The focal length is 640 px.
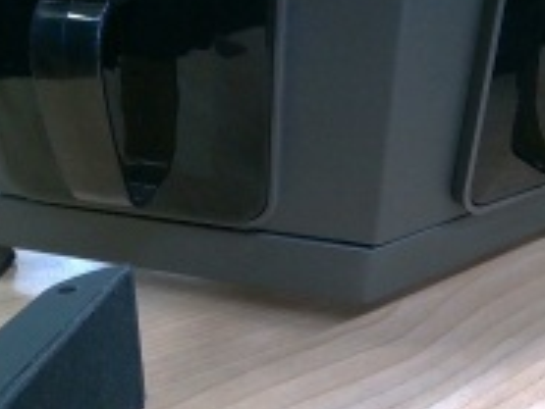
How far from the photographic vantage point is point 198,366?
18.3cm

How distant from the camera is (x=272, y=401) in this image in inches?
6.76

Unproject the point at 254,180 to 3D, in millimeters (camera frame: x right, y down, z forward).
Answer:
(-4, -6, 166)

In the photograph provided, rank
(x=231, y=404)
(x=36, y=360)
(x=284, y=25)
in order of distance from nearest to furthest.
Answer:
(x=36, y=360) < (x=284, y=25) < (x=231, y=404)

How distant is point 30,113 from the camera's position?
0.171 meters

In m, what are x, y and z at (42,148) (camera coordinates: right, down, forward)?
(-0.059, -0.014, 0.176)

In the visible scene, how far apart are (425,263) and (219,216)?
64 mm

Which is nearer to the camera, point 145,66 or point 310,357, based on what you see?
point 145,66

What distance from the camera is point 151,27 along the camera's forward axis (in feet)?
0.493

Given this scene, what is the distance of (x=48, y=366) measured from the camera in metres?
0.074

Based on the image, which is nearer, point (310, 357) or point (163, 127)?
point (163, 127)

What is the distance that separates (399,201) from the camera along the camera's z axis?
169mm

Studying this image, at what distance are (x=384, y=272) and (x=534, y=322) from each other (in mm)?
63

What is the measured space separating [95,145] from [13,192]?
59 mm

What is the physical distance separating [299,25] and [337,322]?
0.309ft

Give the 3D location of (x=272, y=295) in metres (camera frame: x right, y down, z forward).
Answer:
(0.000, 0.030, 0.210)

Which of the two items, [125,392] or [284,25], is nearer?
[125,392]

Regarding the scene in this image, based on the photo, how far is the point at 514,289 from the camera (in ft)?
0.713

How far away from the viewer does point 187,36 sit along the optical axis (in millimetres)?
150

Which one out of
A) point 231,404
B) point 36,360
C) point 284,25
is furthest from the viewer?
point 231,404

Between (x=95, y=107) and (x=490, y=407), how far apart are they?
0.128 metres

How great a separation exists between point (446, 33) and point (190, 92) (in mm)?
62

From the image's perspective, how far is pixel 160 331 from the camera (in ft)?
0.638
